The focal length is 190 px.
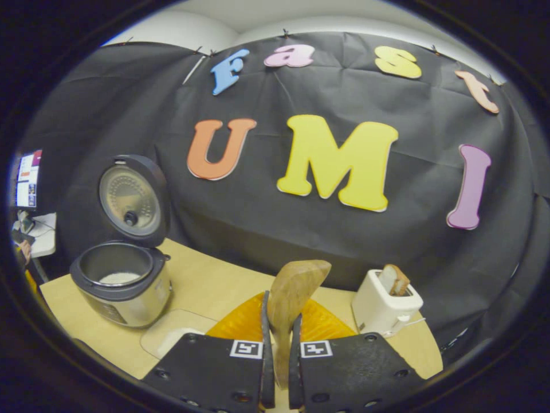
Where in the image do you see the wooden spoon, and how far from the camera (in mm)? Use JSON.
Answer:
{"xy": [293, 297], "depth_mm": 91}

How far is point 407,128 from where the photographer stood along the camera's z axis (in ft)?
1.471

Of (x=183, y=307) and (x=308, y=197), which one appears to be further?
(x=308, y=197)

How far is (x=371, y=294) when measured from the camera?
411 mm

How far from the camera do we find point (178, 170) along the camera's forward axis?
83.0cm

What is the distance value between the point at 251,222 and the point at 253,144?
0.335 m

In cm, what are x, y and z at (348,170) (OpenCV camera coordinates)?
(22.5, -12.9, 54.5)

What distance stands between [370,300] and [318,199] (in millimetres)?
381

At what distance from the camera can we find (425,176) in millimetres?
430

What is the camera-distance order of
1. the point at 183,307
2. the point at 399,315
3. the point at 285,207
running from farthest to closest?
the point at 285,207, the point at 183,307, the point at 399,315

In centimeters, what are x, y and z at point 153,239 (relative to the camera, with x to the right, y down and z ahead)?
(-30.9, 8.7, 40.2)

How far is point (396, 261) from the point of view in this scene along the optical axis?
1.625ft

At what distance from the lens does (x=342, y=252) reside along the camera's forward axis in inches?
22.24

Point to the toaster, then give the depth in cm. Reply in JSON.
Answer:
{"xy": [384, 303], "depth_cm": 32.5}

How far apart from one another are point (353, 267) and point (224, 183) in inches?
23.55

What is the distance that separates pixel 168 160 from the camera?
845 millimetres

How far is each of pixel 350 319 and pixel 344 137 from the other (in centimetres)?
64.2

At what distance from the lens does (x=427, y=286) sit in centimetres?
45.8

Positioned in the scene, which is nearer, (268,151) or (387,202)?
(387,202)
